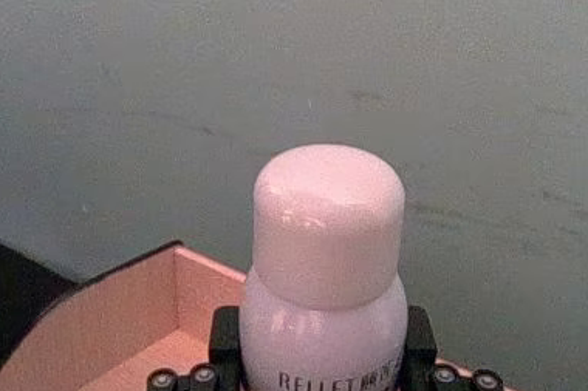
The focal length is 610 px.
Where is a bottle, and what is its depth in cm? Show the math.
Location: (324, 312)
Edges: (242, 303), (406, 303)
Size in pixels = 406 - 242 = 164 px
Actual size ~ 3.8 cm
Distance = focal length * actual size / size in pixels = 610 * 3.8 / 164 = 14.1 cm
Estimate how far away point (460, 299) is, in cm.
34.0
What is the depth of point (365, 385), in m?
0.137
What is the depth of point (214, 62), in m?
0.405
